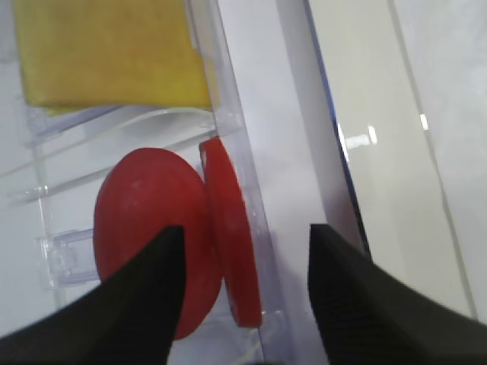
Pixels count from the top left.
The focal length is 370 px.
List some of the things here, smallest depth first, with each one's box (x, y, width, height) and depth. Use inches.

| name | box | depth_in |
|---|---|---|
| red oval object | [200, 137, 62, 191] | 5.4 |
| yellow sponge | [14, 0, 197, 109] | 6.4 |
| red oval object | [94, 148, 127, 191] | 6.6 |
| clear plastic organizer | [0, 0, 293, 364] | 11.1 |

